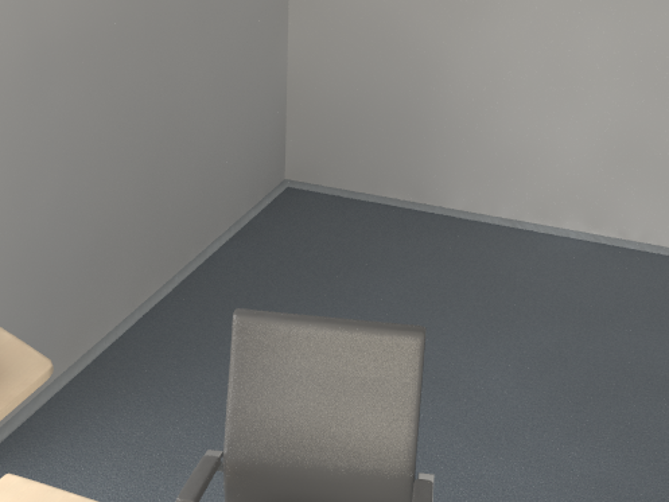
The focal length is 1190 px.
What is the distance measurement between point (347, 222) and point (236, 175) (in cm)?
64

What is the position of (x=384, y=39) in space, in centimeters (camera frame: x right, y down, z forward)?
(25, -107, 599)

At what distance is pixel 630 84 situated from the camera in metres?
5.64

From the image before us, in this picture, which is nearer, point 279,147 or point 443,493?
point 443,493

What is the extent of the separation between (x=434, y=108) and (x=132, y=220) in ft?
6.03

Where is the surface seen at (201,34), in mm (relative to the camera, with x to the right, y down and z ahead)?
(-590, -959, 5216)

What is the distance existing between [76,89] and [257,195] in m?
1.97

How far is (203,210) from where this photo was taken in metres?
5.60

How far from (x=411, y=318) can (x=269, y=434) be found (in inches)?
88.5

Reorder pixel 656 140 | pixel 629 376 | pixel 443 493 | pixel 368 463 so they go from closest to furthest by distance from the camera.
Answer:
pixel 368 463 → pixel 443 493 → pixel 629 376 → pixel 656 140

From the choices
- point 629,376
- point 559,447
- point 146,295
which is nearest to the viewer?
point 559,447

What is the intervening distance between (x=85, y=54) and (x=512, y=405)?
6.83 ft

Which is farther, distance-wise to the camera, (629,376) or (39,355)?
(629,376)

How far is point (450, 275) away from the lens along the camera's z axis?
561 centimetres

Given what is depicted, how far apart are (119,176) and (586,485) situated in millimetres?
2125

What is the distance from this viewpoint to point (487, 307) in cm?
533

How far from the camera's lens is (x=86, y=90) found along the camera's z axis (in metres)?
4.41

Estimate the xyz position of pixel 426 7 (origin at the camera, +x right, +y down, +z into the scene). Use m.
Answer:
(0.45, -1.21, 5.85)

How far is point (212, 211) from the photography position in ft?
18.7

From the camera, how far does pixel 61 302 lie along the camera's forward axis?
14.9ft

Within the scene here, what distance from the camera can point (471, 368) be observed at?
486 cm

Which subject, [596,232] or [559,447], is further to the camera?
[596,232]

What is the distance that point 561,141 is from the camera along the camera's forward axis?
5878mm
